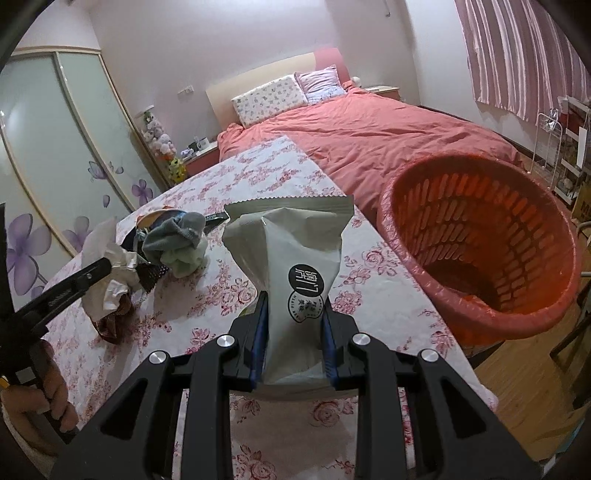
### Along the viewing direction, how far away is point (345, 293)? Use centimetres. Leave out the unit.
16.1

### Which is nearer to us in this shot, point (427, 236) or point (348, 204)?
point (348, 204)

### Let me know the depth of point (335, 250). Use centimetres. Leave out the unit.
11.7

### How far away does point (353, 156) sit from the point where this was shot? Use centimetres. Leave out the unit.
85.8

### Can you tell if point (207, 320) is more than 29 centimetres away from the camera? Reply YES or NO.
NO

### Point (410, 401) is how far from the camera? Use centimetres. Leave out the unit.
5.6

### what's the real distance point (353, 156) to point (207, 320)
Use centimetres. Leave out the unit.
85.3

